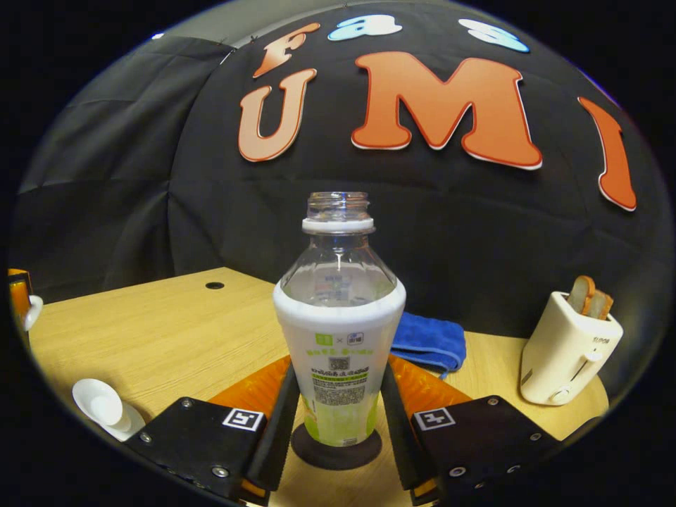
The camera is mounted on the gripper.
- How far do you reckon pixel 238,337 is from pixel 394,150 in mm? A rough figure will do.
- Around 424 mm
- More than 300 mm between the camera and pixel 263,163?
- Yes
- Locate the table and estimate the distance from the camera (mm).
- 167,330, 275 mm
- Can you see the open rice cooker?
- No
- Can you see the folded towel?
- Yes
